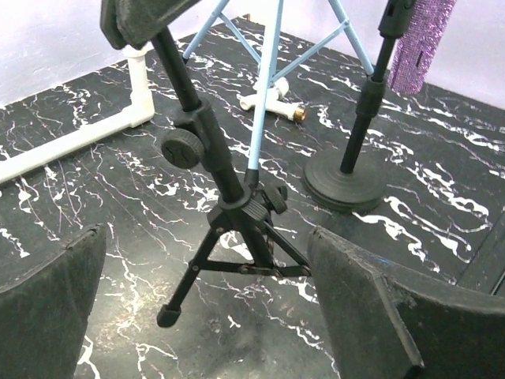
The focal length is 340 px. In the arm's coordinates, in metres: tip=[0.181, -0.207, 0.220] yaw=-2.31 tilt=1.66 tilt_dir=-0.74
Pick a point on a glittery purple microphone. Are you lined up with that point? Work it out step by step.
Glittery purple microphone: pixel (420, 41)
Spot straight below the gripper: below the picture
Offset right in the picture ≈ 0.210 m
Offset up in the picture ≈ 0.249 m
Picture right, in the arm's axes = (cos(yaw), sin(yaw)) = (cos(-2.31), sin(-2.31)) = (-0.674, -0.739)
Picture up, in the arm's axes = (-sin(yaw), cos(yaw)) = (0.739, -0.674)
Move = offset right × picture right + offset up × picture up = 0.210 × (-0.674, -0.739) + 0.249 × (0.739, -0.674) = (0.042, -0.323) m
New position = tip + move = (0.181, -0.207) + (0.042, -0.323) = (0.223, -0.530) m
Distance to move = √(0.042² + (-0.323)²) = 0.326 m
Lined up (within 0.02 m)? 0.326 ≥ 0.02, so no
